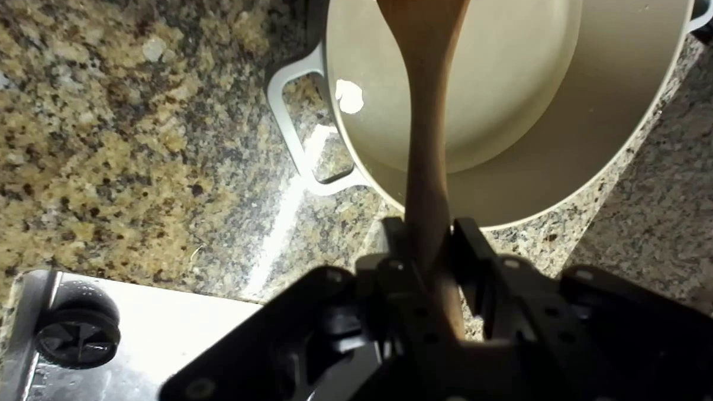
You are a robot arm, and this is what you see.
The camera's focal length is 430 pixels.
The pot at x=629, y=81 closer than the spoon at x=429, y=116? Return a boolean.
False
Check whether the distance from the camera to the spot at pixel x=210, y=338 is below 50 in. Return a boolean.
True
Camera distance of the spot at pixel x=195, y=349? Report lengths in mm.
Approximately 584 mm
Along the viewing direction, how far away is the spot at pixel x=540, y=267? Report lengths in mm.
Approximately 505 mm
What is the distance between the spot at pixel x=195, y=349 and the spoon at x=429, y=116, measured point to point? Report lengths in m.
Approximately 0.534 m
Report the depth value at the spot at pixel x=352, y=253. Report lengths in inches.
Approximately 16.1 in
